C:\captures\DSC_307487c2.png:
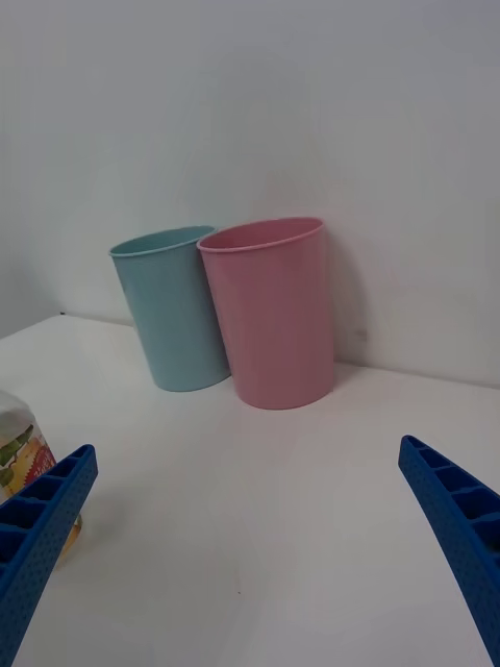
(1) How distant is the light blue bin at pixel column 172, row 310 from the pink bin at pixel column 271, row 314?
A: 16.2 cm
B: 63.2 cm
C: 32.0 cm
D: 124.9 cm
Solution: A: 16.2 cm
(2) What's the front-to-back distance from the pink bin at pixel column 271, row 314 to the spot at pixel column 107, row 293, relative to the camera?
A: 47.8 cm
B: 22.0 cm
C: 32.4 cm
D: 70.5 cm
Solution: A: 47.8 cm
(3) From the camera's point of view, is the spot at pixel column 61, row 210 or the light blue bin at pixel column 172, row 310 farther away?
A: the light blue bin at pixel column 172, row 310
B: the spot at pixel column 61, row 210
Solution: B: the spot at pixel column 61, row 210
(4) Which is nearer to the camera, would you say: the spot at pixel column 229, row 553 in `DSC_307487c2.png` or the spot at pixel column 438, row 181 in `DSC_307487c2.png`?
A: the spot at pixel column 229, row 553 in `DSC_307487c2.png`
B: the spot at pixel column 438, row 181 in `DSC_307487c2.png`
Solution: A: the spot at pixel column 229, row 553 in `DSC_307487c2.png`
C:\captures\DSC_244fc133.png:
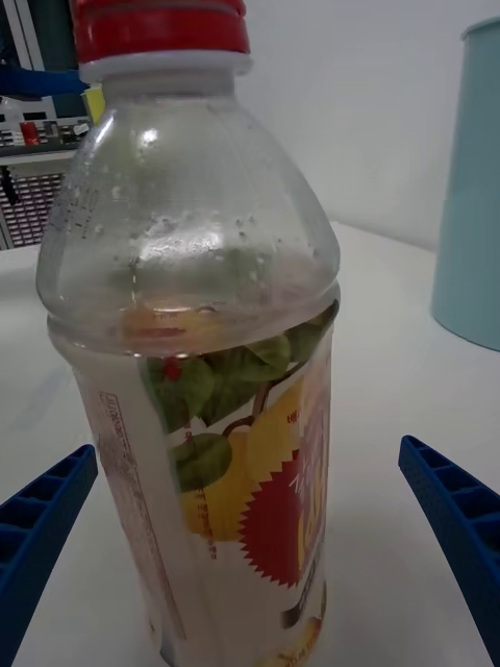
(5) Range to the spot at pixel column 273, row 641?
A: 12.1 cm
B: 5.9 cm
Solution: A: 12.1 cm
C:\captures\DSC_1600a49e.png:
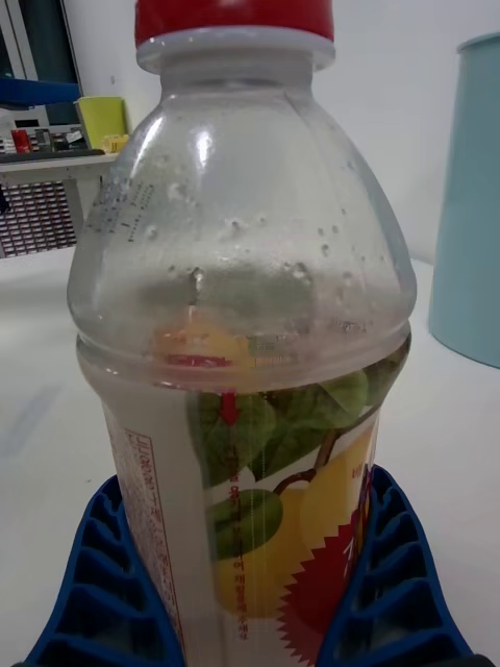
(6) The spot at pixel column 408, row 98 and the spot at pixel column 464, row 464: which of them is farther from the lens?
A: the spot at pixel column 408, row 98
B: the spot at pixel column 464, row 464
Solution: A: the spot at pixel column 408, row 98
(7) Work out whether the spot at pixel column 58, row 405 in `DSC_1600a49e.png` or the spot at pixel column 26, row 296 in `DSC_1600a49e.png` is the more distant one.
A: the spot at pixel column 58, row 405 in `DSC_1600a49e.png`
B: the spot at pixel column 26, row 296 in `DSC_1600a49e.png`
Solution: B: the spot at pixel column 26, row 296 in `DSC_1600a49e.png`
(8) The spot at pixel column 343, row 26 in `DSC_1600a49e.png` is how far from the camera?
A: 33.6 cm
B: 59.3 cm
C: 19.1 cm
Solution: B: 59.3 cm
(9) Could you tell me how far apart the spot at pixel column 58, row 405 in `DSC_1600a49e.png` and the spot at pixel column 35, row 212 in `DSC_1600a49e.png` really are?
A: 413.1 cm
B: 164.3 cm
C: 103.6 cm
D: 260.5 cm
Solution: D: 260.5 cm
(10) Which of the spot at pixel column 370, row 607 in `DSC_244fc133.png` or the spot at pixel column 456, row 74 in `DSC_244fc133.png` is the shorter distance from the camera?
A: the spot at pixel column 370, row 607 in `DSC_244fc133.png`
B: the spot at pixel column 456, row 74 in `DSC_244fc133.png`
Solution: A: the spot at pixel column 370, row 607 in `DSC_244fc133.png`
